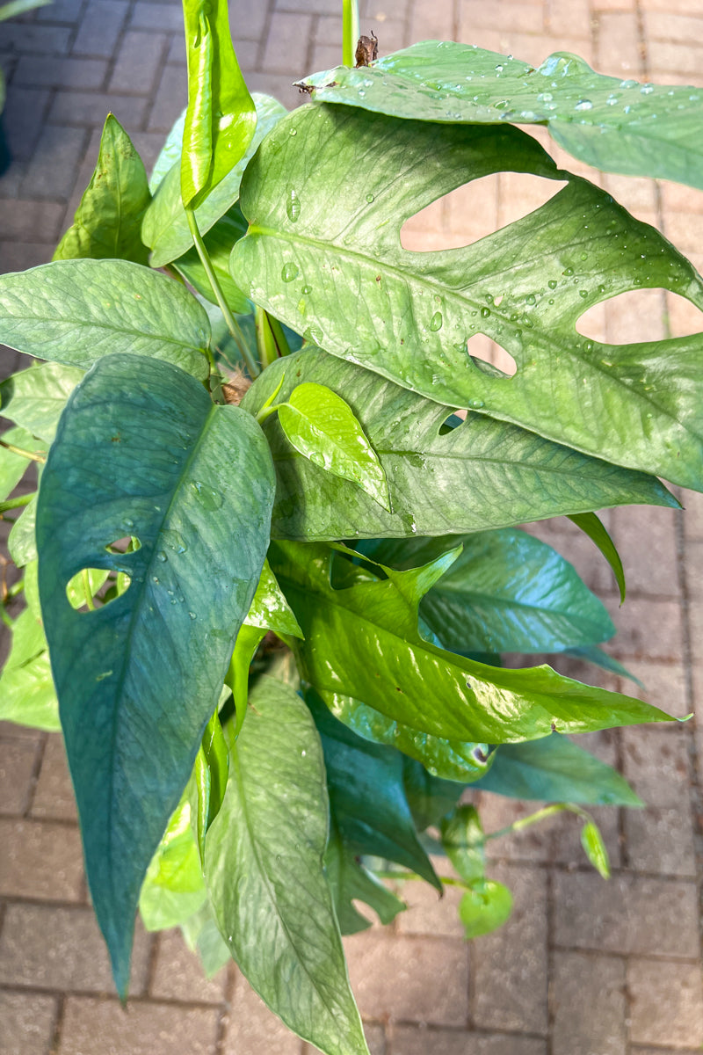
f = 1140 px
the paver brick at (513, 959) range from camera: 132 centimeters.
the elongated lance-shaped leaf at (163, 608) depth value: 49 centimeters.
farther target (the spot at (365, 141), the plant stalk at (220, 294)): The plant stalk at (220, 294).
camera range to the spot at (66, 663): 46 centimeters.
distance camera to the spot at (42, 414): 77 centimeters.
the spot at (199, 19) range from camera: 55 centimeters.
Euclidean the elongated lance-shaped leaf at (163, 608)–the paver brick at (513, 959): 98 centimeters.
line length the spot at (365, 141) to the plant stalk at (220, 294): 15 centimeters.
